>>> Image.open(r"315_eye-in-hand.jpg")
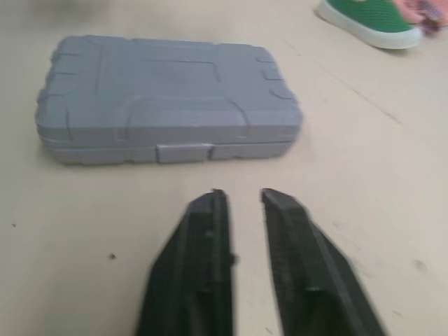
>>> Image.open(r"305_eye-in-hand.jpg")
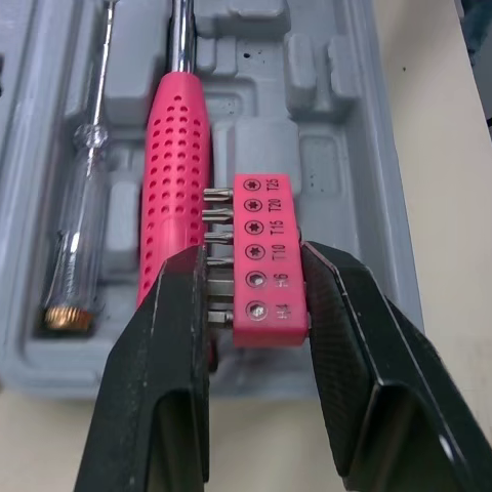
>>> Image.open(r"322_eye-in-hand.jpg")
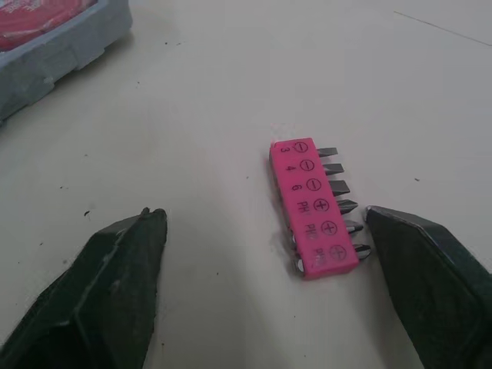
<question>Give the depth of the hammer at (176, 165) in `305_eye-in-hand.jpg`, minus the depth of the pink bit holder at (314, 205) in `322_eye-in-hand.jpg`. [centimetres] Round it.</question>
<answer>4</answer>
